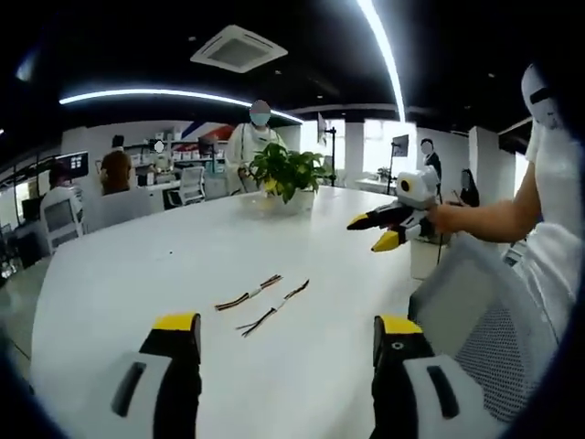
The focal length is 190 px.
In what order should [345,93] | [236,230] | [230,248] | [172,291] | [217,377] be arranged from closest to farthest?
[217,377]
[172,291]
[230,248]
[236,230]
[345,93]

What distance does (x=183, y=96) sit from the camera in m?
3.32

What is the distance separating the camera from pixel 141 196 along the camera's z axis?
843 millimetres

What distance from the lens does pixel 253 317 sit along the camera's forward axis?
291 millimetres

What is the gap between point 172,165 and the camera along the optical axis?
11.371 feet

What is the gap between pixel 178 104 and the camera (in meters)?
3.70

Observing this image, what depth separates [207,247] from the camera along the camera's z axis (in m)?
0.54

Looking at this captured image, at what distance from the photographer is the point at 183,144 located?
4.53 metres

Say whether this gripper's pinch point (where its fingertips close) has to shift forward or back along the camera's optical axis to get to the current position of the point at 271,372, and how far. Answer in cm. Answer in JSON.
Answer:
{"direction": "forward", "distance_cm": 6.9}

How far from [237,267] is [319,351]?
28.2 cm

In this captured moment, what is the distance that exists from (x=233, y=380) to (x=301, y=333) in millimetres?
125

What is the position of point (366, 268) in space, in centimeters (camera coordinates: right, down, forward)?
(18.8, 10.1, 44.8)

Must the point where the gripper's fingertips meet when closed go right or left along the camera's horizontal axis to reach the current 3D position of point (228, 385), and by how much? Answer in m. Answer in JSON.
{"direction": "left", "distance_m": 0.073}

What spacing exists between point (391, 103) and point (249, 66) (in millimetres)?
3616

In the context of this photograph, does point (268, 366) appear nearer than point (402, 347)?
No

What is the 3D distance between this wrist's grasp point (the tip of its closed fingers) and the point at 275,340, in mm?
168

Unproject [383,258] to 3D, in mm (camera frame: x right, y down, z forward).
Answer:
(263, 86, 497)

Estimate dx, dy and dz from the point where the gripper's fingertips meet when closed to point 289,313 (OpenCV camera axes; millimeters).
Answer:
(1, 94, 180)

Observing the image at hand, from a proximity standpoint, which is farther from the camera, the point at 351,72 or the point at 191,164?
the point at 191,164

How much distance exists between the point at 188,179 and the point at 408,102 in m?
4.77

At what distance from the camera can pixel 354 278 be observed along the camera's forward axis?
407 mm

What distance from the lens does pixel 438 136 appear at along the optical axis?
359.5cm

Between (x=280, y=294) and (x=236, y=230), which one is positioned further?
(x=236, y=230)

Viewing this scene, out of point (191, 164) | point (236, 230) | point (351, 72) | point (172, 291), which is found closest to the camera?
point (172, 291)

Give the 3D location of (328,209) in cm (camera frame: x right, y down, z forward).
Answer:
(20.2, -9.4, 100.8)

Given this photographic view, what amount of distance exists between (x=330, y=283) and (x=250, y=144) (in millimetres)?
1576

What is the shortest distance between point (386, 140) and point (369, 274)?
5.36 m
